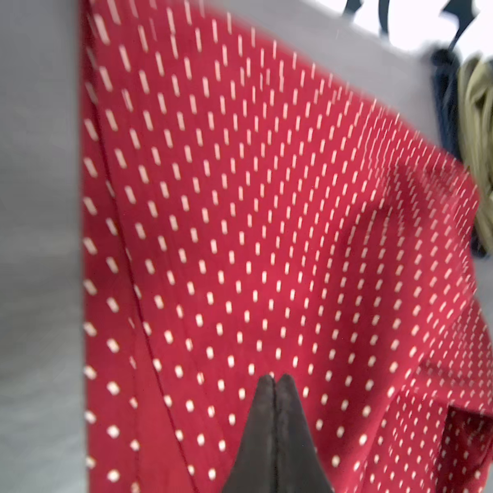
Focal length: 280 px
### I want to know the distance between the gripper fingertips and the red cloth at pixel (252,213). [cm] Reply in plain English.
Measured at the fingertips, my distance to the red cloth at pixel (252,213) is 10.1 centimeters.

